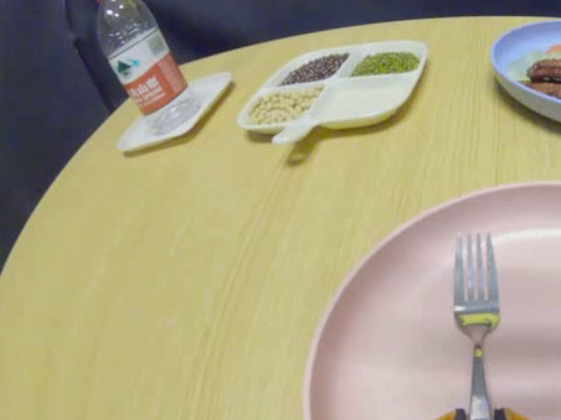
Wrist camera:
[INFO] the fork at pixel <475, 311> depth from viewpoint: 153 mm.
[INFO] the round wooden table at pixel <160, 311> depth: 253 mm.
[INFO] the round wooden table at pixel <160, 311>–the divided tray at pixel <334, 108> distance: 216 mm.
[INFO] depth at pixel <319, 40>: 515 mm.
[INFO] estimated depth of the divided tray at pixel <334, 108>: 317 mm.
